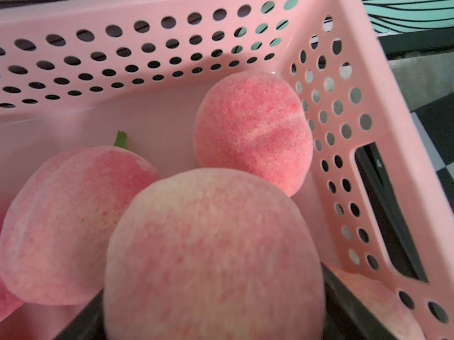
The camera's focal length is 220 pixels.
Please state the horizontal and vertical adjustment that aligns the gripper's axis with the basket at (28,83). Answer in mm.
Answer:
118 to the left / 60 up
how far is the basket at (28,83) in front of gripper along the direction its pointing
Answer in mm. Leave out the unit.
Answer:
75
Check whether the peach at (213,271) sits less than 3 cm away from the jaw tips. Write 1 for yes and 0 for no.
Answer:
0
